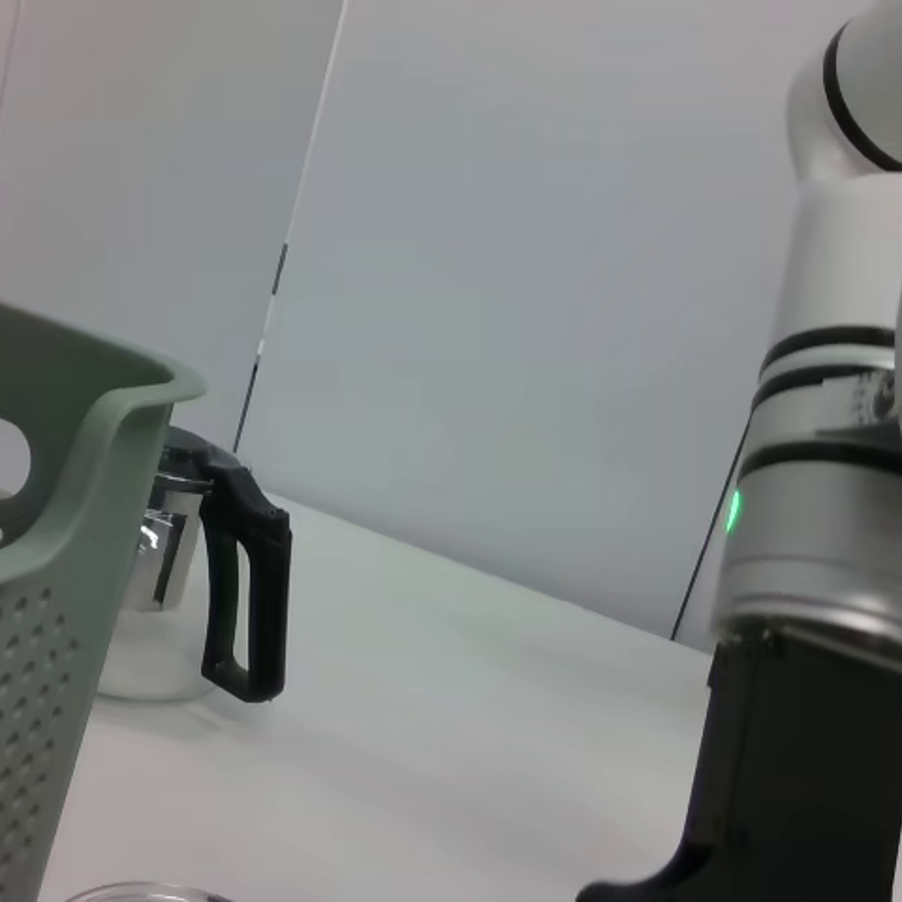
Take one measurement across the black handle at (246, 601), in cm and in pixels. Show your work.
Actual span ≈ 10.8 cm
Edges: (244, 468), (248, 701)
Span in pixels = √((248 - 244)² + (701 - 468)²) = 233 px
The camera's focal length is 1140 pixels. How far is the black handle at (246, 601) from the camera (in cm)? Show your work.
Distance = focal length · actual span / span in pixels = 1140 · 10.8 / 233 = 52.8 cm
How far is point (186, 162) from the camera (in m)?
0.775
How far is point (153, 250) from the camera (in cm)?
77.0
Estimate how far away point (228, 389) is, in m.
0.949
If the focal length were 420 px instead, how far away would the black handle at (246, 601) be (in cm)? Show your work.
Distance = focal length · actual span / span in pixels = 420 · 10.8 / 233 = 19.5 cm
